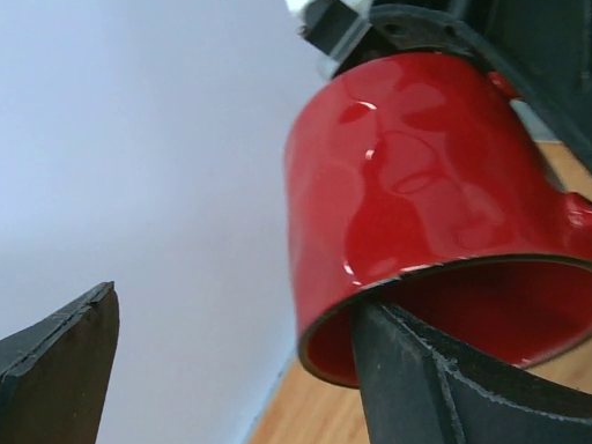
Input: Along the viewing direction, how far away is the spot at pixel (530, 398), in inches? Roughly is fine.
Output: about 3 in
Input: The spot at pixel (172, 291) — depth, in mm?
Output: about 508 mm
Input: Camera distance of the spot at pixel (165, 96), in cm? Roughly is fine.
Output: about 46 cm
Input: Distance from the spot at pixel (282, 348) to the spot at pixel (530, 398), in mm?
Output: about 510 mm
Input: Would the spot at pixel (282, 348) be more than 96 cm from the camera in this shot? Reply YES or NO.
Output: NO
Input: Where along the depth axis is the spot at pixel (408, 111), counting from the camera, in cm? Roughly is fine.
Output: about 14 cm
